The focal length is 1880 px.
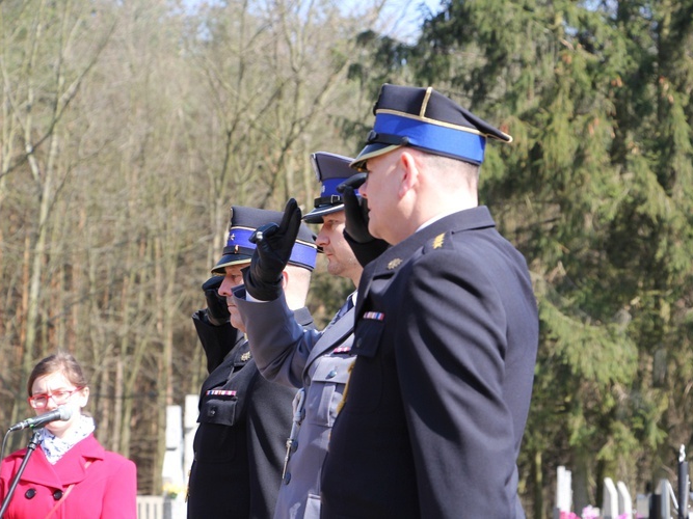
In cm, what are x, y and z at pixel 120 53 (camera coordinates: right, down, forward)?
(-417, -379, 3461)

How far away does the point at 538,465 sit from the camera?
93.8 feet

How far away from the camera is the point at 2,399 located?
39599 mm

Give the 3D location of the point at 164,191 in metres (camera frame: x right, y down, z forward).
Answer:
(-3.44, -1.29, 35.55)

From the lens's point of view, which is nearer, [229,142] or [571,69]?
[571,69]

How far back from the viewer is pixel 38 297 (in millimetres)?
29364

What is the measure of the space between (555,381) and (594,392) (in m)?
0.83

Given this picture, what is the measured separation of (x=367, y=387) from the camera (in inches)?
145

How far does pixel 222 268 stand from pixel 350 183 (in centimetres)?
248

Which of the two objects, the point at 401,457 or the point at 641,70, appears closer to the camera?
the point at 401,457

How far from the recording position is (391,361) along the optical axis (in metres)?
3.66

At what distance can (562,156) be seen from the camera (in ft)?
80.7

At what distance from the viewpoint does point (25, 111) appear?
2926 centimetres

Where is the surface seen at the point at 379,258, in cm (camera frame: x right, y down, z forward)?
(7, 0, 395)

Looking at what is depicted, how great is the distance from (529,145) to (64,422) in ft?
60.3

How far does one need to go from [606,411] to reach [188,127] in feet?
47.5

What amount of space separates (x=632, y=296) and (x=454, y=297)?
24.1 metres

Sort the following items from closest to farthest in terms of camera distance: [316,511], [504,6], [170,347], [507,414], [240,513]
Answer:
[507,414] → [316,511] → [240,513] → [504,6] → [170,347]

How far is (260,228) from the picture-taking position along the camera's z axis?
486 cm

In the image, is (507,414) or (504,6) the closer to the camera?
(507,414)

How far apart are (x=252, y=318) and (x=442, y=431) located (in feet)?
6.33

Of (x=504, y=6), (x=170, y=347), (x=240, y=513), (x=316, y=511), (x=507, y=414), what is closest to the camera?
(x=507, y=414)

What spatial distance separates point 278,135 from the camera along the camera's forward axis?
30.6 meters
